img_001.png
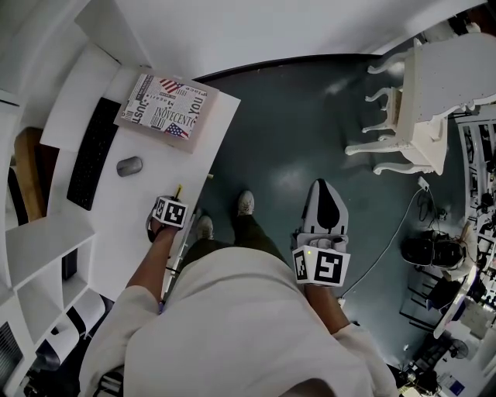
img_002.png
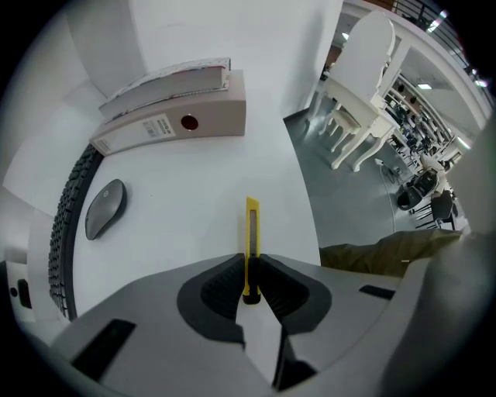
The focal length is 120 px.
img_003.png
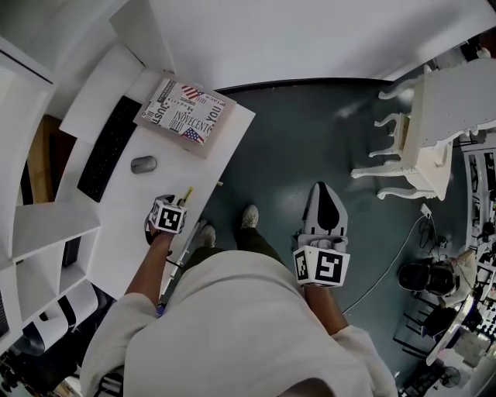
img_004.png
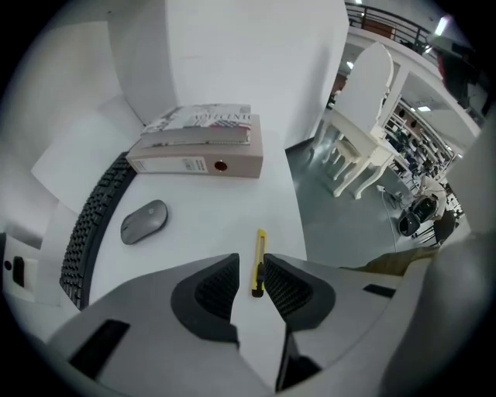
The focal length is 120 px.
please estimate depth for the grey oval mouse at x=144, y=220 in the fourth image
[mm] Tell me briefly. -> I'd say 152 millimetres.
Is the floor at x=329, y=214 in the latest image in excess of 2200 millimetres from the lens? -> No
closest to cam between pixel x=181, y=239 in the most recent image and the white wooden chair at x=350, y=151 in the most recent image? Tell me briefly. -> Pretty sure it's pixel x=181, y=239 in the most recent image.
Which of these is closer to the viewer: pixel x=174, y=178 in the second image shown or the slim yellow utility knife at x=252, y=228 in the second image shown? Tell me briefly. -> Looks like the slim yellow utility knife at x=252, y=228 in the second image shown.
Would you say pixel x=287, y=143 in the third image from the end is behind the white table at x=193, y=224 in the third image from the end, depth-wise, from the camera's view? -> Yes
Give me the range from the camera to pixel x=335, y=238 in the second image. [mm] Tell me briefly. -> I'd say 881 millimetres.
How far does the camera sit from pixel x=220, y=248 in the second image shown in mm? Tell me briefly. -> Looks like 107 millimetres.
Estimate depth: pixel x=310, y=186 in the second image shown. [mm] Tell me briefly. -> 1053 millimetres, roughly.
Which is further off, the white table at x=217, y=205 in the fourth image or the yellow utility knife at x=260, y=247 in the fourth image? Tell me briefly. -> The white table sits farther back.
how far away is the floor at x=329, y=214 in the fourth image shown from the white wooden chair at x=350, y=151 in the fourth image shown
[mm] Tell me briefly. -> Straight line: 791 millimetres.
